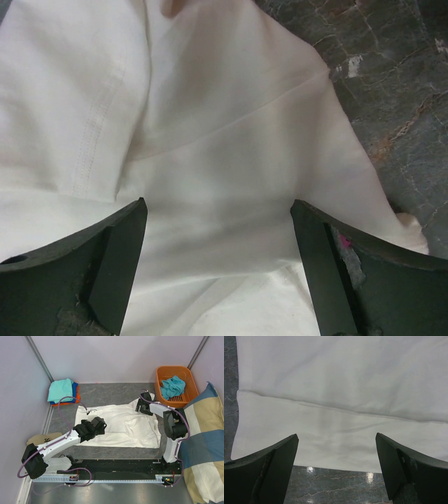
| the bunched sleeve at x=231, y=140 distance from fingertips | 37 millimeters |
